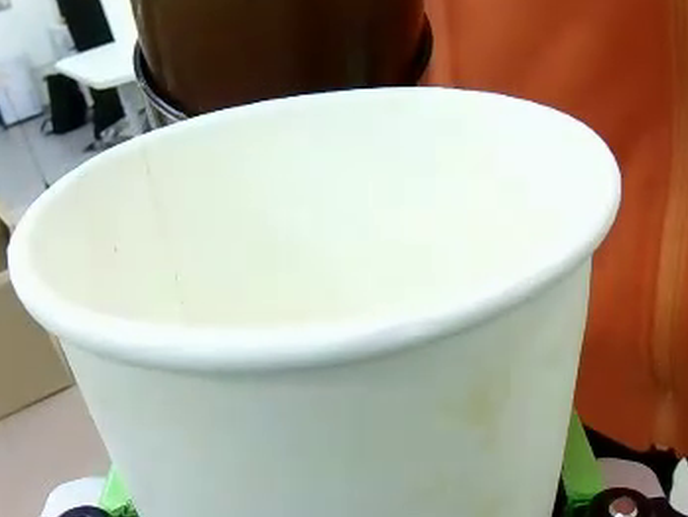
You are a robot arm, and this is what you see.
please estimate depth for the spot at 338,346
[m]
around 0.062 metres

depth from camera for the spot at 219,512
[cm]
around 7.8 centimetres

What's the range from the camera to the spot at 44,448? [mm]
around 389 millimetres

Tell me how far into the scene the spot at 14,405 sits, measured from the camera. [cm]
around 42.5 centimetres

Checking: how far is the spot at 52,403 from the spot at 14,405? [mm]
around 26 millimetres

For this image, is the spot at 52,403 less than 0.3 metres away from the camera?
no

